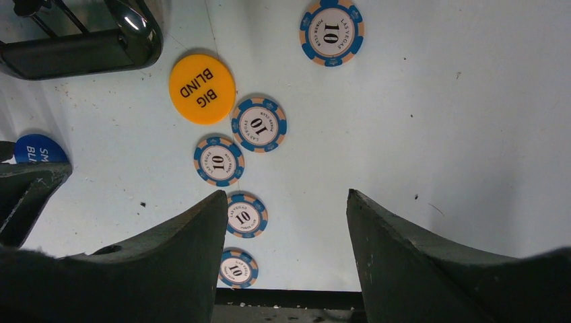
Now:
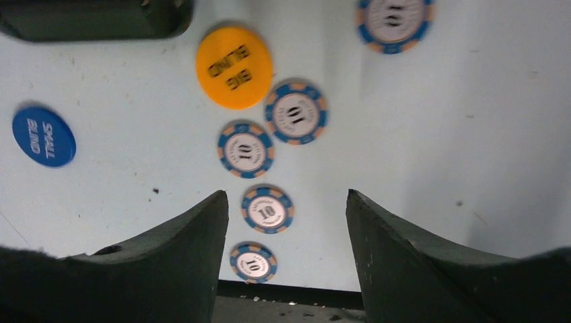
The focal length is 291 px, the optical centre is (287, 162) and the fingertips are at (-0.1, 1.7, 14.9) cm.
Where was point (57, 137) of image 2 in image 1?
[53, 160]
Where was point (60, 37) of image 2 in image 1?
[53, 73]
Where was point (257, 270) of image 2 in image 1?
[240, 275]
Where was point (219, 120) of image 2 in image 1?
[193, 135]
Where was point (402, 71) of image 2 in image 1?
[345, 80]
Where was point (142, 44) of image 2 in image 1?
[123, 73]
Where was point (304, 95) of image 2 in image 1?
[264, 108]
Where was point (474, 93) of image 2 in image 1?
[411, 94]
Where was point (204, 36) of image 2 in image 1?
[174, 63]
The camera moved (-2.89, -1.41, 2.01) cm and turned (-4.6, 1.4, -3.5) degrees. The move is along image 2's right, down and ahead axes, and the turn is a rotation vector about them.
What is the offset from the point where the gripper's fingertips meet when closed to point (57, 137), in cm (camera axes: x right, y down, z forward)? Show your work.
Same point in image 1: (53, 160)
Lens distortion: small
With the camera's turn undone = (53, 160) rotated by (4.6, -1.4, 3.5) degrees = (41, 121)
Parallax in x = 41 − 57 = -16 px
Pixels from centre = 41 − 287 = -246 px
Depth = (focal length × move right − pixels from centre × move ahead) / parallax = (291 × (-2.89) − (-246) × 2.01) / (-16) = (-840.99 − (-494.46)) / (-16) = -346.53 / (-16) = 21.7 cm
Right of the camera ≈ -17.5 cm
Down from the camera ≈ -1.9 cm
Offset = (right, down, depth) − fingertips = (-17.5, -1.9, 21.7) − (-0.1, 1.7, 14.9) = (-17.4, -3.6, 6.8) cm
Is that point where the fingertips would close? no
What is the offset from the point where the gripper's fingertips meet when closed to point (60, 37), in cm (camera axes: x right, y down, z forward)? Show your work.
Same point in image 1: (53, 73)
Lens distortion: small, but the point shifts too little to triangulate reliably
Estimated depth ≈ 16.8 cm
Right of the camera ≈ -13.3 cm
Down from the camera ≈ -7.4 cm
Offset = (right, down, depth) − fingertips = (-13.3, -7.4, 16.8) − (-0.1, 1.7, 14.9) = (-13.2, -9.1, 1.9) cm
Is that point where the fingertips would close? no
